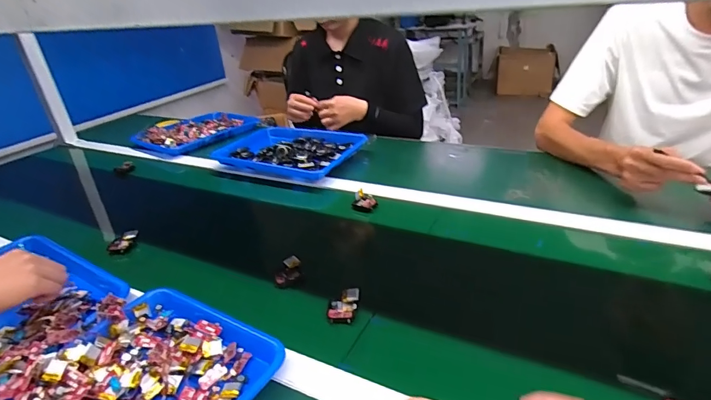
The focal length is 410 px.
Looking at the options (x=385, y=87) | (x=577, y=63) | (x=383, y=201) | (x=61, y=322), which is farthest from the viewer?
(x=385, y=87)

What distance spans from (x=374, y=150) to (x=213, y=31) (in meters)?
1.53

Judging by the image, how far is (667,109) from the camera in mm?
828

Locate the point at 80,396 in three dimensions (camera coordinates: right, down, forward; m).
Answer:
(-0.289, 0.206, 0.430)

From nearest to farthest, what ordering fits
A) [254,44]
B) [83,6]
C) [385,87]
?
[385,87] < [83,6] < [254,44]

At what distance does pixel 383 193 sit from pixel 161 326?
1.451ft

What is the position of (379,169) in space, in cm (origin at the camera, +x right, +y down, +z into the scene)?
(6.0, -7.6, 100.7)

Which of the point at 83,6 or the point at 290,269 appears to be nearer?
the point at 290,269

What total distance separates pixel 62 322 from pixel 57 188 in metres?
1.01

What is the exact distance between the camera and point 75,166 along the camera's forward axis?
4.168 feet

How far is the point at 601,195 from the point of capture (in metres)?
0.79

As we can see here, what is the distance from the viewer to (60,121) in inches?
48.05

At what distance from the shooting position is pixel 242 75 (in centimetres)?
235.0

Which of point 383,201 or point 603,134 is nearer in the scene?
point 383,201

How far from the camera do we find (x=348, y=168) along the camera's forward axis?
100.8cm

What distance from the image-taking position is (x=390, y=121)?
3.678ft

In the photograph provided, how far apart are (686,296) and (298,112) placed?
970 millimetres

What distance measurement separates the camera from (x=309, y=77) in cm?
119.6

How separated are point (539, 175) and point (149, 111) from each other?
180.5 cm

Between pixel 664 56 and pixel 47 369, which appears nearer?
pixel 47 369

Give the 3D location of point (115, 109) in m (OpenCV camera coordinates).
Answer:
(-0.982, -0.370, 1.674)

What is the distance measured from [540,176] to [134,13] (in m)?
1.68

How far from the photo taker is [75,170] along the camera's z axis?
1.28 meters
